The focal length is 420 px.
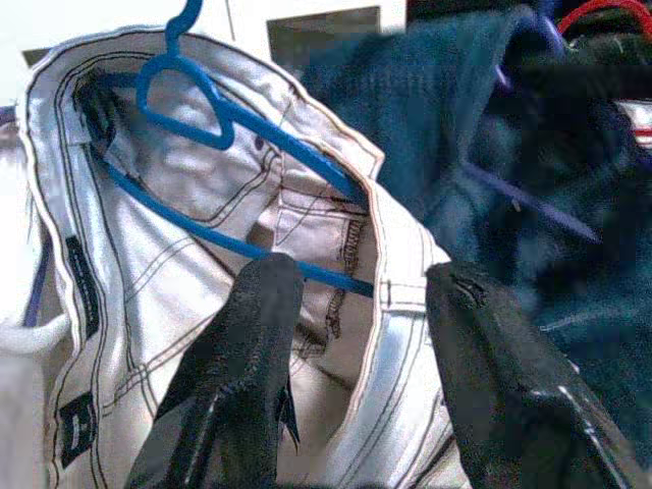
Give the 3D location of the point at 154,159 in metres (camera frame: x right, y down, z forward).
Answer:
(-0.099, -0.048, 0.232)

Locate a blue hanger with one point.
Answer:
(219, 122)

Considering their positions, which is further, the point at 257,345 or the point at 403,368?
the point at 403,368

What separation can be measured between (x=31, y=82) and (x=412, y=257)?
6.79 inches

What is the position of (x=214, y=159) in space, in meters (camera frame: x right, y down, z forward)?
(-0.062, -0.046, 0.221)

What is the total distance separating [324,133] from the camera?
0.607 ft

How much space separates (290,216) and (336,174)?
3.9 cm

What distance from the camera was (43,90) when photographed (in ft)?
0.588

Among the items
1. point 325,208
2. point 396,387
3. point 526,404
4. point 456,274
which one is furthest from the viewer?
point 325,208

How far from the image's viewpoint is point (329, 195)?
185mm

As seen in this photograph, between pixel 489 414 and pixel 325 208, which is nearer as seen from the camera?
pixel 489 414

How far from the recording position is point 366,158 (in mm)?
172

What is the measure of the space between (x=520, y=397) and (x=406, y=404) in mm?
82

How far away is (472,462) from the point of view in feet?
0.246

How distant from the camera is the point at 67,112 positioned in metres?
0.194

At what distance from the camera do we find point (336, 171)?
0.168m

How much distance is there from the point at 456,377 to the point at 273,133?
12.6 cm

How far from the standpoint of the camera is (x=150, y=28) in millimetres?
179
